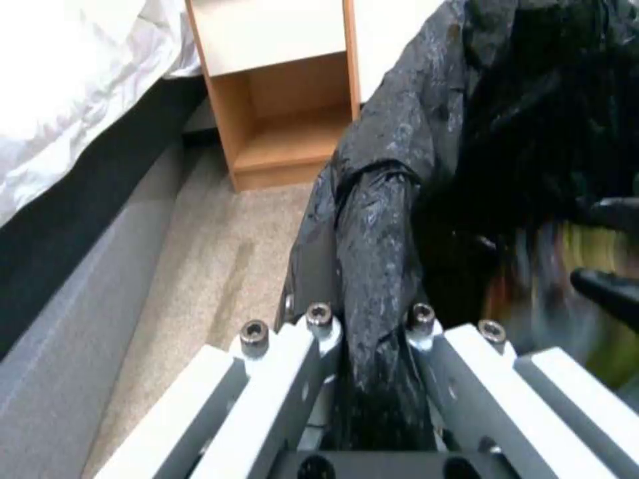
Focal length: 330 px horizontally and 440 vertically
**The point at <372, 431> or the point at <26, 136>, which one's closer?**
the point at <372, 431>

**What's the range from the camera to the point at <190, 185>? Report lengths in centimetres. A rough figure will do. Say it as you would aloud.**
one hundred nine centimetres

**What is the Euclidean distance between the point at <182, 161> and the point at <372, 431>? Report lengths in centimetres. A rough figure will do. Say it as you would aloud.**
one hundred twenty-one centimetres

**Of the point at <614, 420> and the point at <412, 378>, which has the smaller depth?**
the point at <614, 420>

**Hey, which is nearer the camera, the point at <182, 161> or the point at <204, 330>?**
the point at <204, 330>

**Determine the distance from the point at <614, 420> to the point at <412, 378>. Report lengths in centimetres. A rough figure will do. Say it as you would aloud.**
four centimetres

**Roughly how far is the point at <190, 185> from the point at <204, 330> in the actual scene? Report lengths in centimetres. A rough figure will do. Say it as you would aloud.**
fifty-three centimetres

